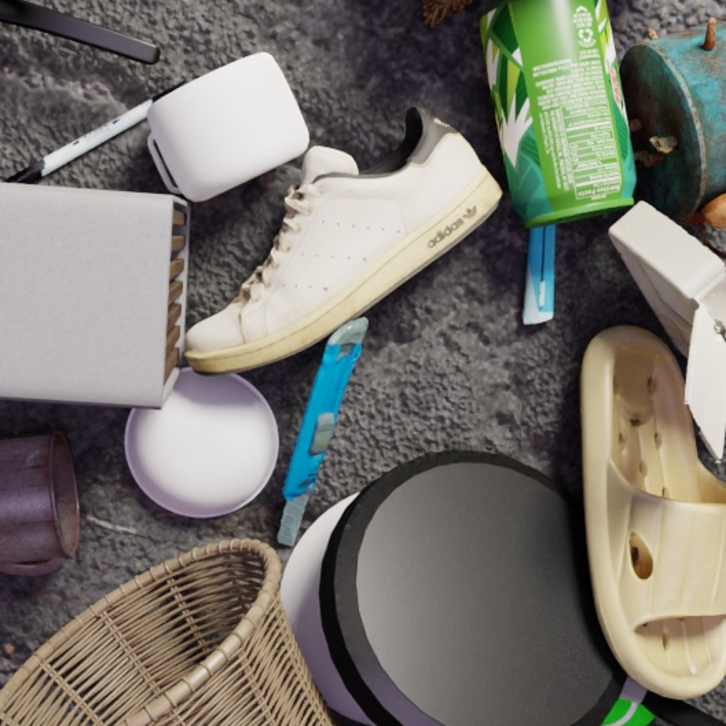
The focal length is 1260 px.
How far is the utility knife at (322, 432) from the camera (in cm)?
86.3
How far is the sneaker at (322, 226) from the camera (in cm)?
84.1
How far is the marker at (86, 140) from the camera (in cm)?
86.2
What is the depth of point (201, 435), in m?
0.87
